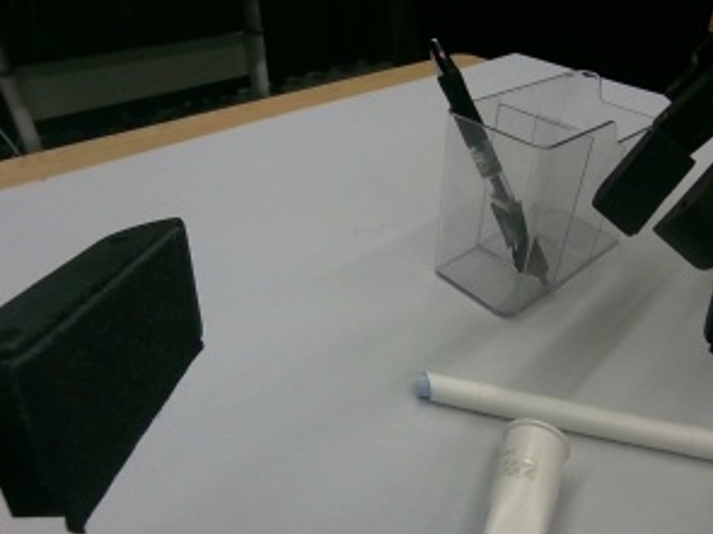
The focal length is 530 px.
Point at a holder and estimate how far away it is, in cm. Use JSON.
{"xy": [535, 124], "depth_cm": 28.3}
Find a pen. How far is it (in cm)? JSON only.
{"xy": [506, 206], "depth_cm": 25.8}
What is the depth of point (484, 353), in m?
0.270
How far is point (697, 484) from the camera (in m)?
0.215
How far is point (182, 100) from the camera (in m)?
1.942
